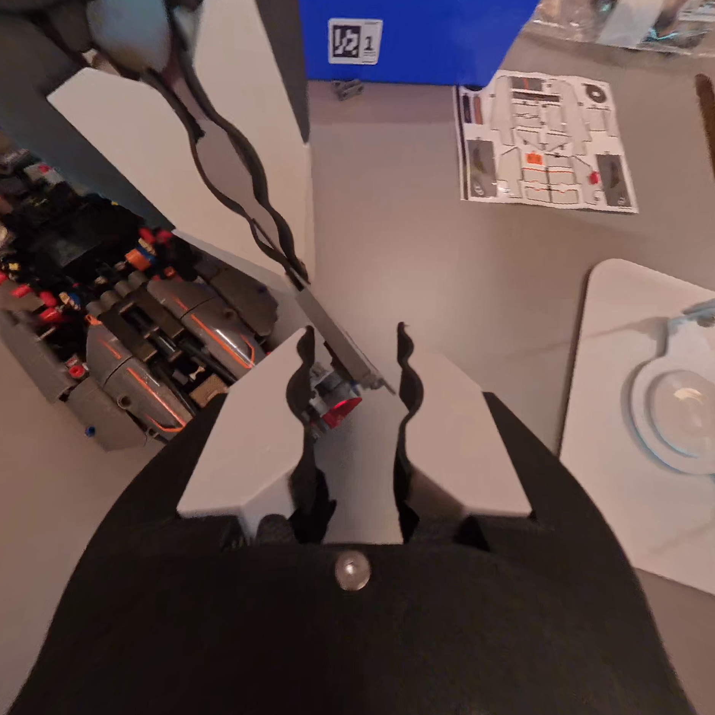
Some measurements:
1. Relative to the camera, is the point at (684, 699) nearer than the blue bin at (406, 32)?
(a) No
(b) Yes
b
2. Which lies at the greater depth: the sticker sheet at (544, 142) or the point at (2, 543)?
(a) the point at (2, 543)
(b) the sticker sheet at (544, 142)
b
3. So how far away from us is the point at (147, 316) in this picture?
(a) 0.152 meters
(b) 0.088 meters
a
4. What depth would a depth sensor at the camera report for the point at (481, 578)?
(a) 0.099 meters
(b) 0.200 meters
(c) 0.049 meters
c
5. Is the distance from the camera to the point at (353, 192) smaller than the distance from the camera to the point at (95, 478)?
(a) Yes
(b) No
b
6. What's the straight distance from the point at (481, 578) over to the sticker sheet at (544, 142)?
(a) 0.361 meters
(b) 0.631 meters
a
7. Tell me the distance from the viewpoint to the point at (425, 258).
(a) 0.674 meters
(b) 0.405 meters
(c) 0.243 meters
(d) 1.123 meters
c
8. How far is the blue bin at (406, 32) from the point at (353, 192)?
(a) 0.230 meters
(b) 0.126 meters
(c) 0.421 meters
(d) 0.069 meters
b
